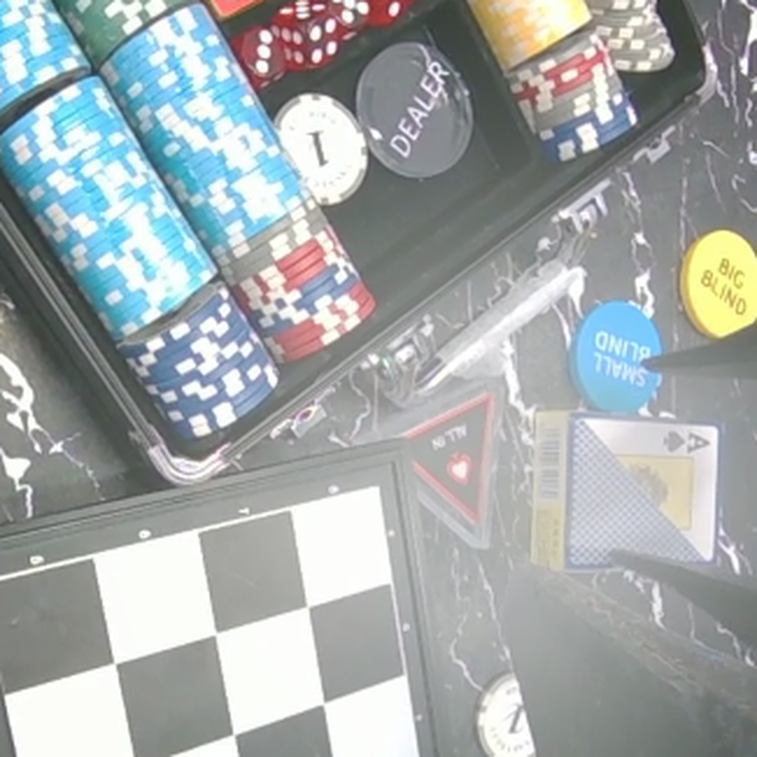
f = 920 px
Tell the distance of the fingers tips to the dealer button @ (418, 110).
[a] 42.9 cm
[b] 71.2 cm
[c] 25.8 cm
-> [c] 25.8 cm
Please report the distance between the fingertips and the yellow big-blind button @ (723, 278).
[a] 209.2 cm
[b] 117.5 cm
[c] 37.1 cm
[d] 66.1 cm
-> [c] 37.1 cm
